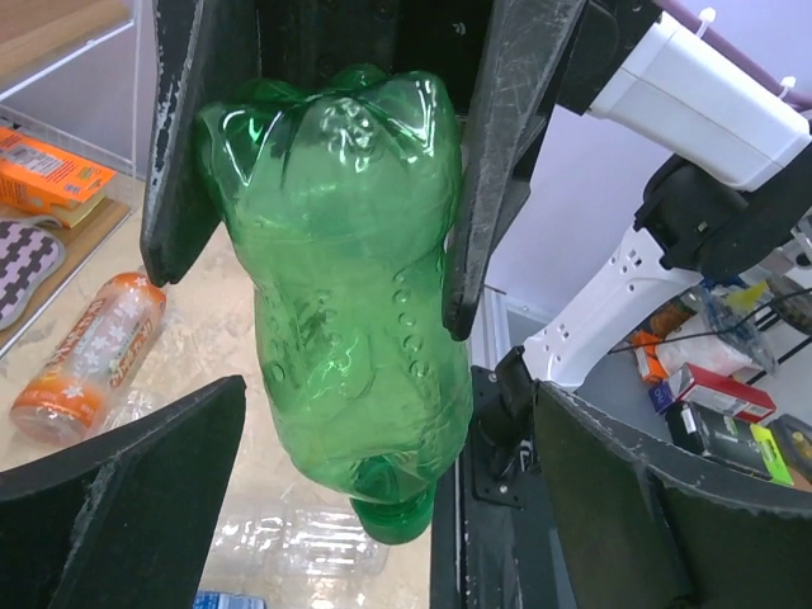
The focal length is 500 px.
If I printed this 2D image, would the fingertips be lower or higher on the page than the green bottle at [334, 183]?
lower
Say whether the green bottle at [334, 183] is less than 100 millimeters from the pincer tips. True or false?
true
